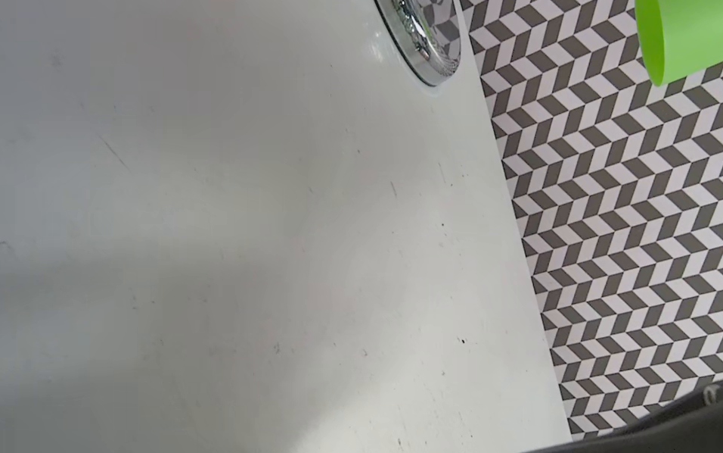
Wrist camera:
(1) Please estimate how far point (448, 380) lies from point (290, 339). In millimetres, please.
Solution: 150 mm
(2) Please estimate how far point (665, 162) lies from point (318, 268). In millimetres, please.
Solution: 501 mm
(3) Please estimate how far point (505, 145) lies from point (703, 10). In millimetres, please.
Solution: 295 mm
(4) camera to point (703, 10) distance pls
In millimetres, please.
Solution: 351 mm
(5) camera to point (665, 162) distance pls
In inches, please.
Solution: 21.9 in
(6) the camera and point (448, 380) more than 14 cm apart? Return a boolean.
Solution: true
